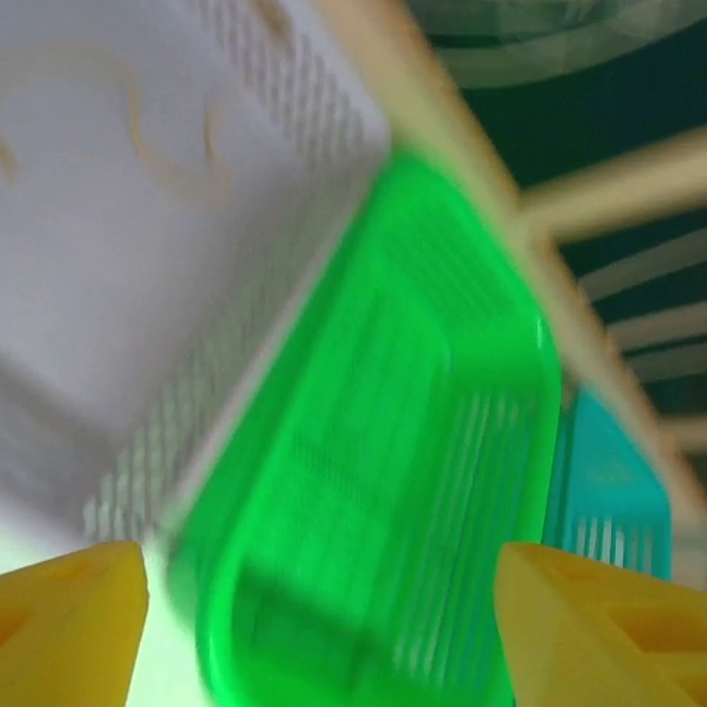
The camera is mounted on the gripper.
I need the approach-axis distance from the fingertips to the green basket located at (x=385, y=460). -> Roughly 32.1cm
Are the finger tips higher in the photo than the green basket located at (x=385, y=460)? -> No
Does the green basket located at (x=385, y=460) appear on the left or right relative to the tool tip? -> Right
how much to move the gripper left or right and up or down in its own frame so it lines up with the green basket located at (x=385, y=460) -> 5.6cm right, 21.5cm down
